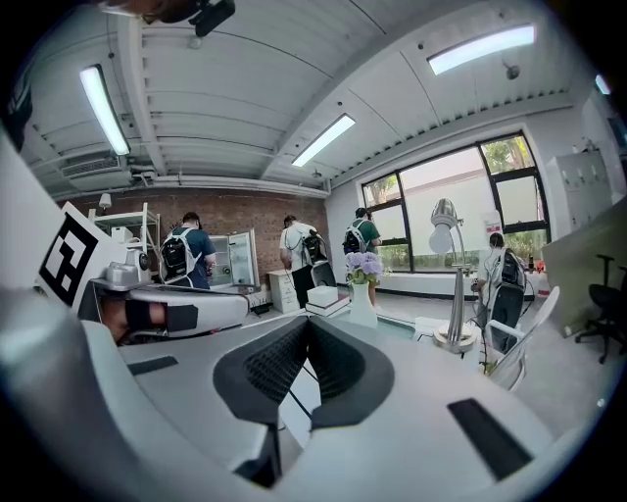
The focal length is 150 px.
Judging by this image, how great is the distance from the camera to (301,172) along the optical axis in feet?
10.21

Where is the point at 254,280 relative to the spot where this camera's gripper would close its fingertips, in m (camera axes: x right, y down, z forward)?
(-0.817, 0.415, 1.852)

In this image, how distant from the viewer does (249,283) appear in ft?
6.50

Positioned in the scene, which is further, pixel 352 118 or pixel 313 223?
pixel 313 223

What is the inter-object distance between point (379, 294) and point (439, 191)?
232.1 centimetres

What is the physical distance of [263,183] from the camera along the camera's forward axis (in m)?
2.69

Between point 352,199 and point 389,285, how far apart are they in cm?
211.8

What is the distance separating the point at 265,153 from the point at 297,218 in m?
1.68

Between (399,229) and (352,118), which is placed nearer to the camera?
(352,118)

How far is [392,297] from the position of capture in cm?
260.1

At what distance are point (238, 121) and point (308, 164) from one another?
1.60 meters

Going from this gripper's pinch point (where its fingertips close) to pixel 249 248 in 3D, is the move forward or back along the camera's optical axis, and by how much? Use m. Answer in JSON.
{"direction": "forward", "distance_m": 1.859}

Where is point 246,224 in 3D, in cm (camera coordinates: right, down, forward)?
(-135.6, -47.4, 283.5)

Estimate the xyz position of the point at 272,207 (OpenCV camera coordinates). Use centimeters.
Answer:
(-90.1, -89.4, 317.8)

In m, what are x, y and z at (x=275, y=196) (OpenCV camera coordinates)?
(-0.855, -1.161, 3.226)

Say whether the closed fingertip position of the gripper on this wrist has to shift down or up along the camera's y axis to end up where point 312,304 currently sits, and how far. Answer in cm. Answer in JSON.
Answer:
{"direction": "down", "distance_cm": 25.5}

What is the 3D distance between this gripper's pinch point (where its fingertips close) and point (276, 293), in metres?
2.83

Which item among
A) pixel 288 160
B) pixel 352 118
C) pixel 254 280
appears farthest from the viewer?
pixel 288 160

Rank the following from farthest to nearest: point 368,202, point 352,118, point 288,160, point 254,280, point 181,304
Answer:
point 368,202 > point 288,160 > point 254,280 > point 352,118 > point 181,304

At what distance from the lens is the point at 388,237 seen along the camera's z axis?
304.3 centimetres

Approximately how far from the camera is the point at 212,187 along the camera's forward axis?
90.83 inches

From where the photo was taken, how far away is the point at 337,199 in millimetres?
3735

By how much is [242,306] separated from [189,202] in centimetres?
318.1

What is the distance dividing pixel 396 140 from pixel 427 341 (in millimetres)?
3083

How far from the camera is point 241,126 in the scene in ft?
5.24

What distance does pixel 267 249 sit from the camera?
120.78 inches

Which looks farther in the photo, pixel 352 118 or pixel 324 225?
pixel 324 225
